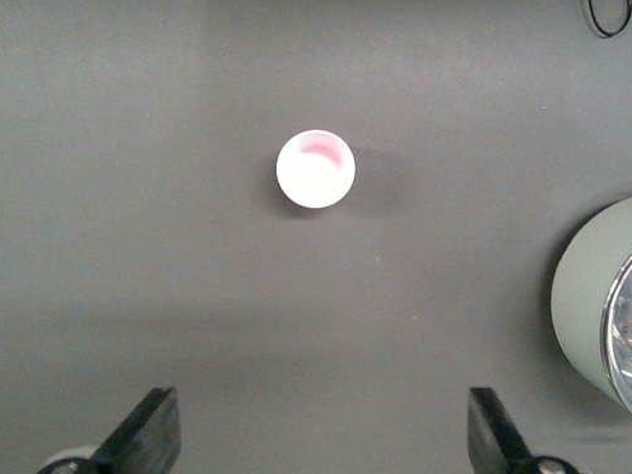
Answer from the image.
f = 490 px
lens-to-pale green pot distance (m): 0.484
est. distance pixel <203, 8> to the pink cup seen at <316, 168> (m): 0.215
